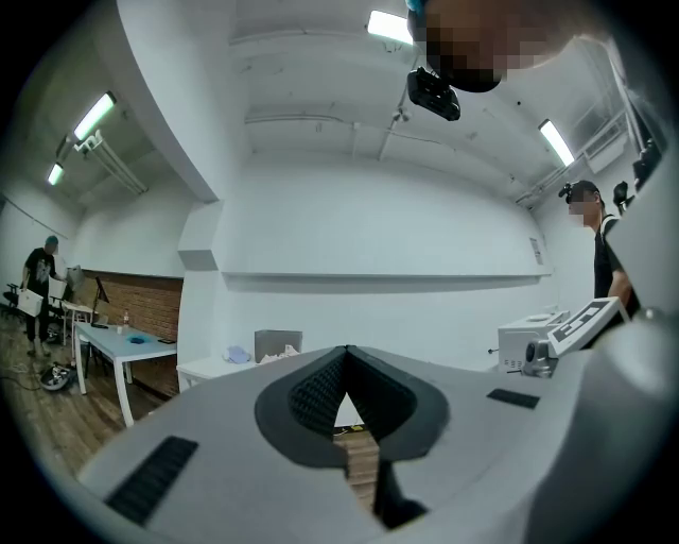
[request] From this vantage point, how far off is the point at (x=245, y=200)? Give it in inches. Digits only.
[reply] 56.3
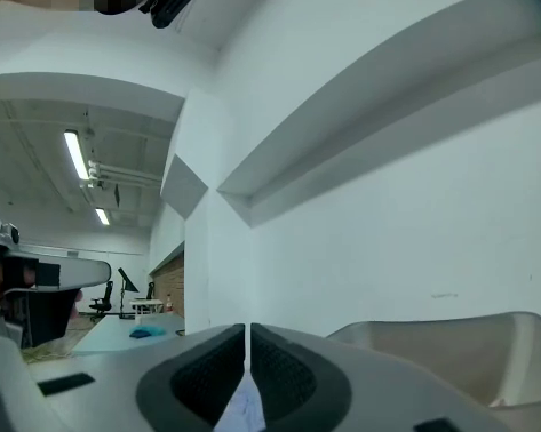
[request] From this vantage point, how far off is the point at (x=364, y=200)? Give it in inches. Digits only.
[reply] 15.4
